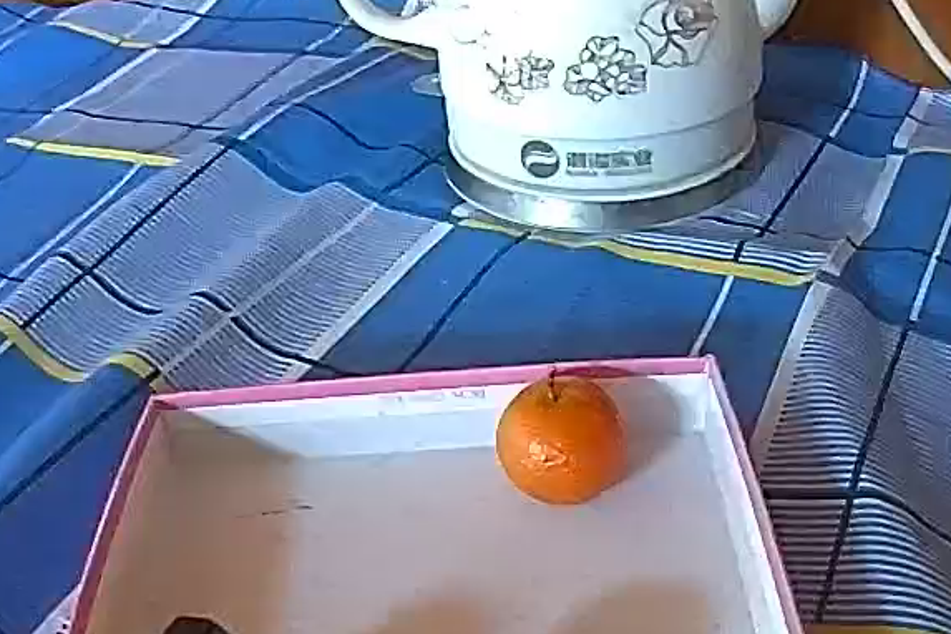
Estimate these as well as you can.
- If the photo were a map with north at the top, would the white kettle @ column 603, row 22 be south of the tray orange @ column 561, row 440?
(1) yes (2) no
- (2) no
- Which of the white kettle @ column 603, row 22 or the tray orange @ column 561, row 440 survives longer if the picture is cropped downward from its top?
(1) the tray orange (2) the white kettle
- (1) the tray orange
